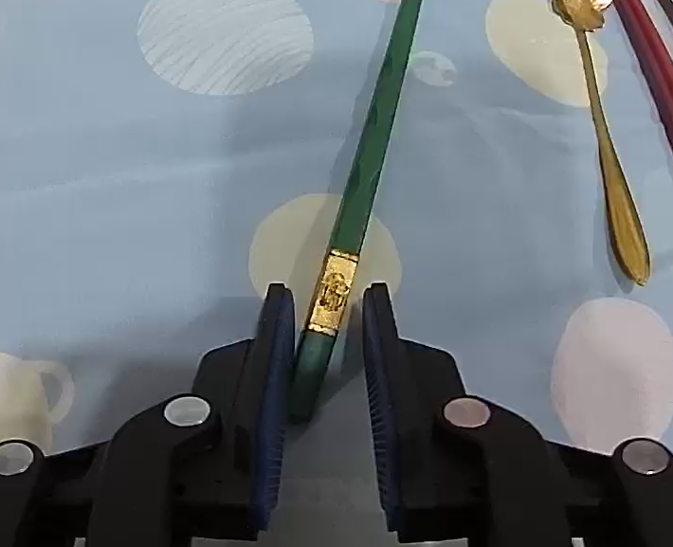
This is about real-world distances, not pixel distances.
How far does the spot at pixel (8, 249) sit from the spot at pixel (399, 194)?

The distance from the spot at pixel (399, 194) to the spot at pixel (8, 249) is 98 mm.

Work out how far the spot at pixel (19, 105) is from the camera's viewpoint.

In this image, the depth of the spot at pixel (19, 105) is roughly 132 mm.

Camera distance of the spot at pixel (399, 194)?

From the lens, the spot at pixel (399, 194) is about 147 mm away.

What's the as-the-crow-flies distance from the spot at pixel (64, 20) to the spot at pixel (247, 239)?

The vector from the spot at pixel (64, 20) to the spot at pixel (247, 239) has a length of 84 mm.

Give me the range from the camera to the spot at pixel (8, 249).

From the look of it, the spot at pixel (8, 249) is 123 mm from the camera.

